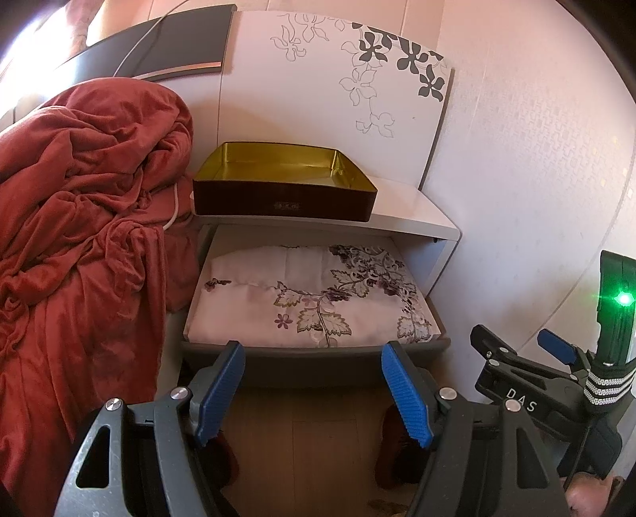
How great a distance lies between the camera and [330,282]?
0.536m

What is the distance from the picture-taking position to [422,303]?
0.552m

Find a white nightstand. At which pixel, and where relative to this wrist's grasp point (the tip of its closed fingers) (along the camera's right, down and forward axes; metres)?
(417,219), offset (0.212, -0.147, 0.325)

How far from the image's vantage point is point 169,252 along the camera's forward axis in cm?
37.9

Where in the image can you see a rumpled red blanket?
(80,222)

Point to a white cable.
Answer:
(175,193)

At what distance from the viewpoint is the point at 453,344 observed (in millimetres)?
497

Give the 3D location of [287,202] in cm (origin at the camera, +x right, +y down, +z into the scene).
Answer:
(-3.9, -10.9, 35.5)

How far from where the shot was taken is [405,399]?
0.088 m

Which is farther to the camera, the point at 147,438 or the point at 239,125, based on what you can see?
the point at 239,125

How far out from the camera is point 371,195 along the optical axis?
36.7 cm

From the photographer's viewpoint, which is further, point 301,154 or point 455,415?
point 301,154

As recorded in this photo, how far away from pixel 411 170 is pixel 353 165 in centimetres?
26.3

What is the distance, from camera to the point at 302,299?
1.503ft

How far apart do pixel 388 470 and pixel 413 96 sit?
0.900 m

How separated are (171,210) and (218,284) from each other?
0.554 feet

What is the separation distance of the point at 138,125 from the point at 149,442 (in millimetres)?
464

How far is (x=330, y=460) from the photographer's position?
0.502 metres

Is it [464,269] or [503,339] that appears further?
[464,269]

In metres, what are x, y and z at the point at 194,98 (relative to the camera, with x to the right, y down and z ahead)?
(-0.282, -0.424, 0.423)
